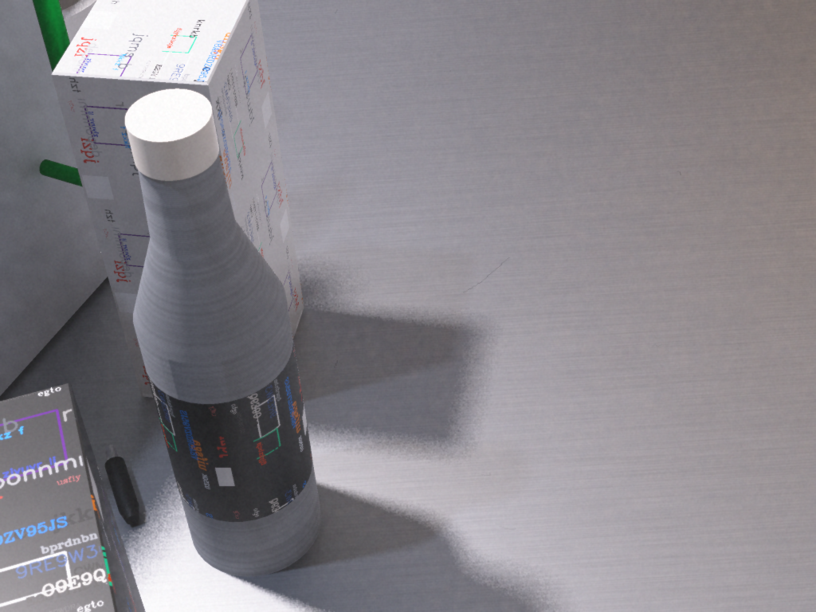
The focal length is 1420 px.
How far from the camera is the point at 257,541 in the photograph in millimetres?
612

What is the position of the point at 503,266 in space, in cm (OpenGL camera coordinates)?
(5.1, 2.1, -76.4)

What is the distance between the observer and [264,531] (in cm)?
60.9

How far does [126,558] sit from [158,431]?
141 millimetres

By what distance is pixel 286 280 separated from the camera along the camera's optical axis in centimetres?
70.8

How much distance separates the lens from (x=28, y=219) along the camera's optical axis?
693 millimetres

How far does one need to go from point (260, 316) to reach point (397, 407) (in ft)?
0.569

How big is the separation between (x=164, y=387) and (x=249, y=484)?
0.061m

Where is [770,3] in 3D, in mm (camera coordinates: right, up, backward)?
(236, 197, -928)

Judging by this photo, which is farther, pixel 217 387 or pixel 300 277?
pixel 300 277

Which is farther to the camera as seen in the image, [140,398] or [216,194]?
[140,398]

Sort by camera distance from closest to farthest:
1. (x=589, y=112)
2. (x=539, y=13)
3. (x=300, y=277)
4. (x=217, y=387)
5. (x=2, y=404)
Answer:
(x=2, y=404), (x=217, y=387), (x=300, y=277), (x=589, y=112), (x=539, y=13)

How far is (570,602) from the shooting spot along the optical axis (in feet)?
2.003

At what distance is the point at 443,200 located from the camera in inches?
31.71

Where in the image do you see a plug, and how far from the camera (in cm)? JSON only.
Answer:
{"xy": [121, 486], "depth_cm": 65.8}

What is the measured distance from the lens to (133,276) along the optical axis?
649 millimetres

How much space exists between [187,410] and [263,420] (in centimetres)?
3.1

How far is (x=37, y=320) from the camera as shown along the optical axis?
72.3cm
